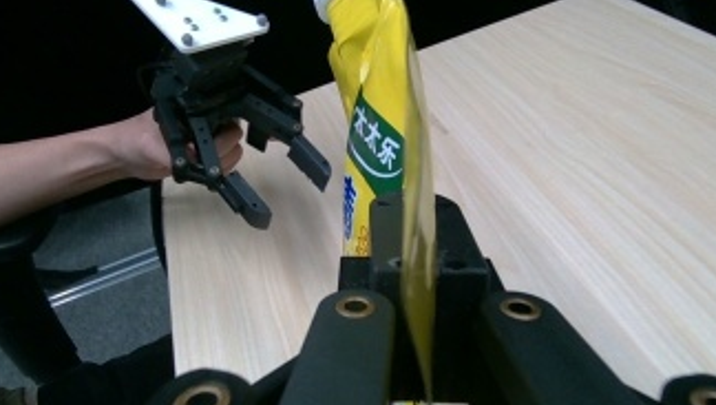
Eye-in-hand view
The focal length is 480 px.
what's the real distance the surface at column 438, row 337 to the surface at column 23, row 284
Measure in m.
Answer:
0.582
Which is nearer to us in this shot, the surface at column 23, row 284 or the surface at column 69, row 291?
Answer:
surface at column 23, row 284
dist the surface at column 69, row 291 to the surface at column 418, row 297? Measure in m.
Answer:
1.584
